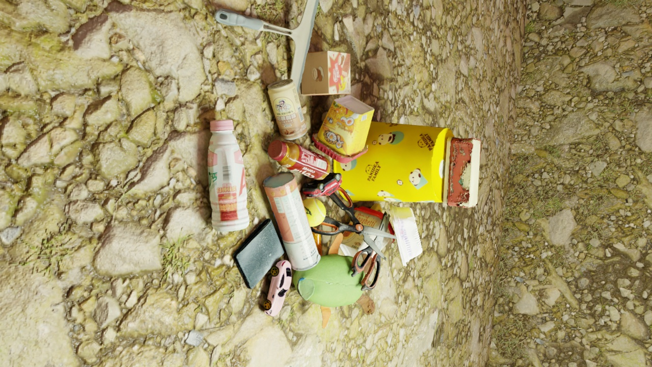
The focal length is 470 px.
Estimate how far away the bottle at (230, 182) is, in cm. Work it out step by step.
Edges: (221, 119), (231, 231)
True size parallel to the image plane: about 20.2 cm
Size in the image = sqrt((231 - 221)^2 + (231 - 119)^2) = 112 px
Depth = focal length * true size / size in the image = 470 * 20.2 / 112 = 84.8 cm
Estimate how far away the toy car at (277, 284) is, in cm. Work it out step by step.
Edges: (286, 260), (271, 316)
True size parallel to the image plane: about 12.5 cm
Size in the image = sqrt((286 - 271)^2 + (316 - 260)^2) = 58 px
Depth = focal length * true size / size in the image = 470 * 12.5 / 58 = 101.3 cm
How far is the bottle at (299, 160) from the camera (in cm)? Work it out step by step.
Edges: (269, 144), (328, 173)
True size parallel to the image plane: about 14.5 cm
Size in the image = sqrt((328 - 269)^2 + (173 - 144)^2) = 66 px
Depth = focal length * true size / size in the image = 470 * 14.5 / 66 = 103.3 cm
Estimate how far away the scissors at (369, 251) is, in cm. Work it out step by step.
Edges: (389, 215), (360, 290)
True size parallel to the image plane: about 19.6 cm
Size in the image = sqrt((389 - 360)^2 + (290 - 215)^2) = 80 px
Depth = focal length * true size / size in the image = 470 * 19.6 / 80 = 115.2 cm
